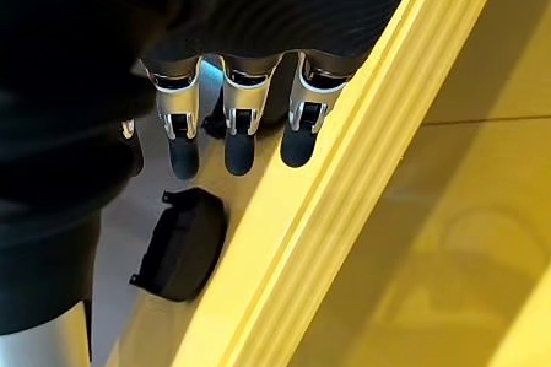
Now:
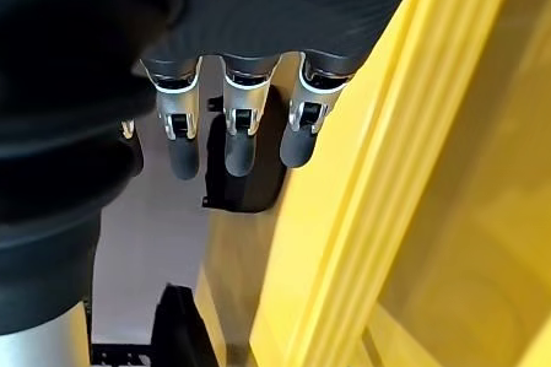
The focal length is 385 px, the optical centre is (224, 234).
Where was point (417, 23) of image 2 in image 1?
[344, 144]
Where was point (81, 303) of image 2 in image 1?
on the gripper
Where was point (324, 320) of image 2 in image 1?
out of view
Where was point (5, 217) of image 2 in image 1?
on the gripper
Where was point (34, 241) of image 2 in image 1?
on the gripper
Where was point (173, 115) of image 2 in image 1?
on the gripper
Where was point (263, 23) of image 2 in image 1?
on the gripper
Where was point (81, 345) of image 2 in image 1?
on the gripper
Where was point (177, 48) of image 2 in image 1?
on the gripper
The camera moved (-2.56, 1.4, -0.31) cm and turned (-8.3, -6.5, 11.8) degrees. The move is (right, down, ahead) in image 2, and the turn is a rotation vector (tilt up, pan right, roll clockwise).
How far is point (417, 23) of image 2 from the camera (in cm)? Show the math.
In image 1: (344, 144)
Lens distortion: small
Corrected for the turn = (344, 144) rotated by (8.3, 6.5, -11.8) degrees = (372, 48)
Shift in x = 372 - 417 = -45 px
Pixels from centre = 372 - 224 = 148 px
Depth = (focal length × move right - pixels from centre × move ahead) / shift = (385 × (-2.56) - 148 × (-0.31)) / (-45) = (-985.6 - (-45.88)) / (-45) = -939.72 / (-45) = 20.9 cm
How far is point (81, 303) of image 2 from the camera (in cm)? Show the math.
In image 1: it moves with the camera, so can't triangulate
Depth ≈ 8.1 cm
